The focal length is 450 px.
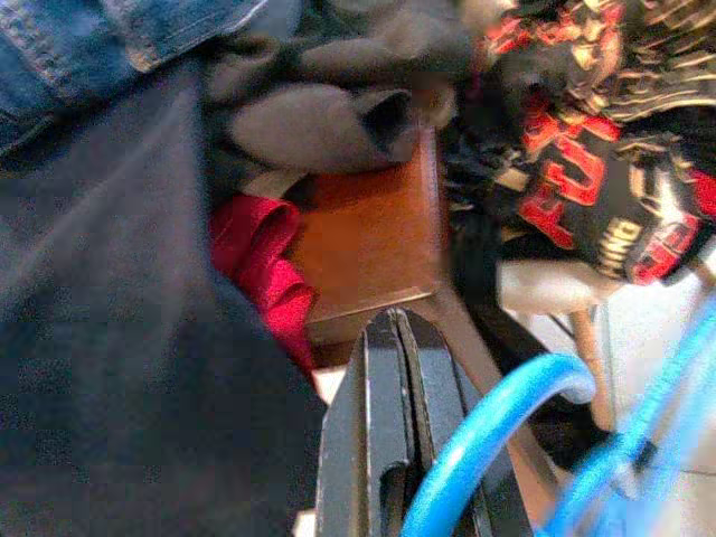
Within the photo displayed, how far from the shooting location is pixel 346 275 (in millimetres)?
202

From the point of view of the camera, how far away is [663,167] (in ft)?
1.571

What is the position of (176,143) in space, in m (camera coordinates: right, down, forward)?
(-0.086, -0.057, 0.212)

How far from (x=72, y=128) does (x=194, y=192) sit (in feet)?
0.260

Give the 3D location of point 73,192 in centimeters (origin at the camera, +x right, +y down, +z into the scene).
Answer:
(-13.4, -3.4, 21.1)

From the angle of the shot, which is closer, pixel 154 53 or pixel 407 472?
pixel 407 472

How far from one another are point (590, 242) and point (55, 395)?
487 mm

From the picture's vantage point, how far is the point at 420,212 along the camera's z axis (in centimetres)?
20.9

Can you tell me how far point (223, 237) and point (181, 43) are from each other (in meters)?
0.101

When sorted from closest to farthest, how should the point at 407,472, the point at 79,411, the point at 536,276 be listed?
the point at 407,472 < the point at 79,411 < the point at 536,276

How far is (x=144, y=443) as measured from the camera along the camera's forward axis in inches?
7.87

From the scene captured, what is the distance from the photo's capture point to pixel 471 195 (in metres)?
0.591

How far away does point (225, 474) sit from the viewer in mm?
204

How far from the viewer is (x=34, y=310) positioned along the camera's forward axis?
0.198m

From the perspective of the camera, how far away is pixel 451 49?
0.842 feet

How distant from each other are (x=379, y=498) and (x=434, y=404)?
0.017 m

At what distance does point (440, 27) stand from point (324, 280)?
0.166m

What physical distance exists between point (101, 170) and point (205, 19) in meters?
0.093

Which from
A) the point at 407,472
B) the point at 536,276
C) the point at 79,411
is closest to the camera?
the point at 407,472

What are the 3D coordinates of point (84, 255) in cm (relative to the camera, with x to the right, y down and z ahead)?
(-12.1, -0.4, 19.8)

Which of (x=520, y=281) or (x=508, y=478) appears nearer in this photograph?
(x=508, y=478)

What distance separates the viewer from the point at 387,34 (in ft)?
0.883
